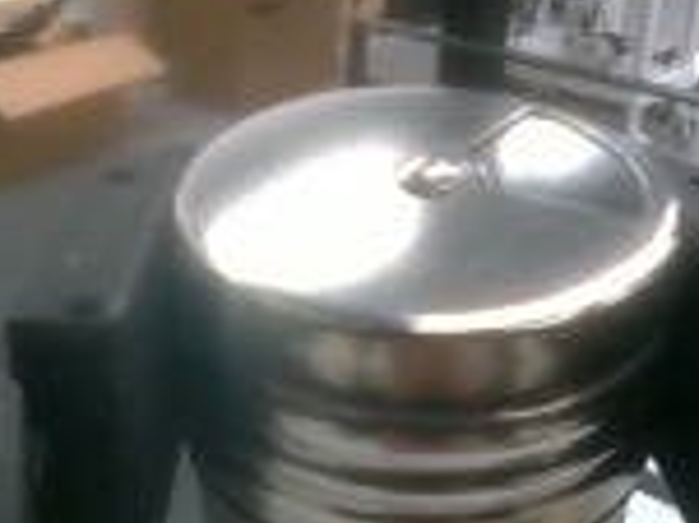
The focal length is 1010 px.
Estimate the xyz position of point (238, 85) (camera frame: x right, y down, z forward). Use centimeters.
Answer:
(-32.1, -50.6, 284.9)

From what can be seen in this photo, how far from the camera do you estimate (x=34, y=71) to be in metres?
2.256

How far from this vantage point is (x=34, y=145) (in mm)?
2331

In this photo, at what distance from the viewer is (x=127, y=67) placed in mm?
2412

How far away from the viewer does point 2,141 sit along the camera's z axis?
225.1 cm

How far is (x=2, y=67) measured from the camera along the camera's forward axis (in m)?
2.218

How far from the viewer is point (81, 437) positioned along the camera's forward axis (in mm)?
73

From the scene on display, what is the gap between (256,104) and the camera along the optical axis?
2.898 m

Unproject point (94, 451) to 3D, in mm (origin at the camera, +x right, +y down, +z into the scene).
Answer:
(-19, 14, 74)

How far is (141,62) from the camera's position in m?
2.447

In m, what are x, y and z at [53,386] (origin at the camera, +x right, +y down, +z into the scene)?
(-0.021, 0.009, 0.072)

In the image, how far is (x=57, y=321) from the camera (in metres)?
0.070
